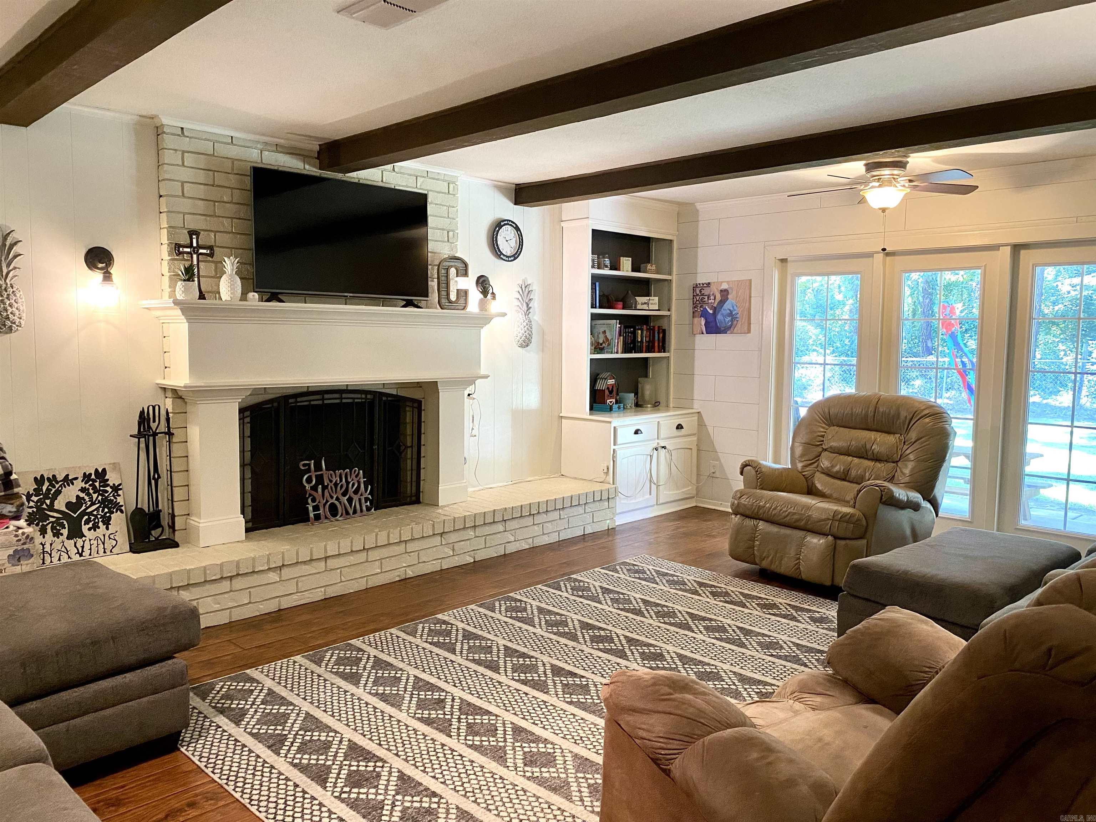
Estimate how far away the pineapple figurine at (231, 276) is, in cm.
415.0
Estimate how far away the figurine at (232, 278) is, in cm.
415.0
